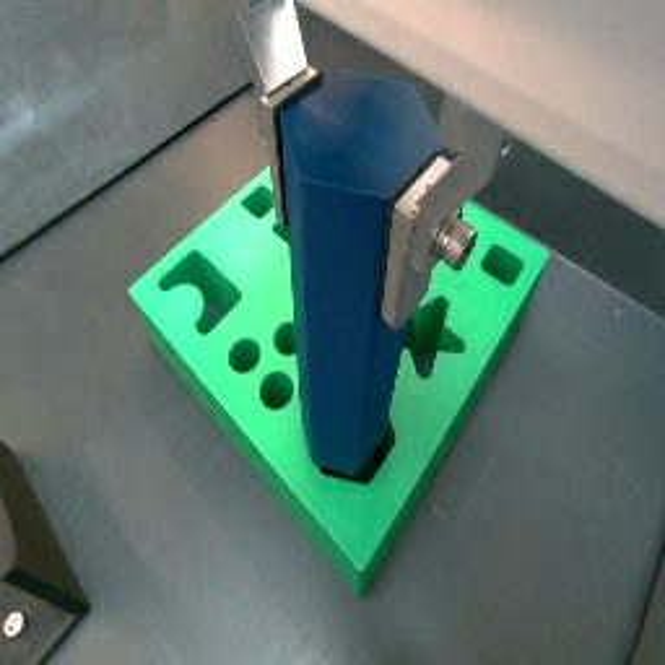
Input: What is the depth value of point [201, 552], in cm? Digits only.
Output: 26.4
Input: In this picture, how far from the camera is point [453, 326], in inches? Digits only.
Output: 11.0
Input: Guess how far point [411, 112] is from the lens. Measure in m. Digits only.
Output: 0.131
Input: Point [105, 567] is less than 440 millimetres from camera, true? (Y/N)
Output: Y
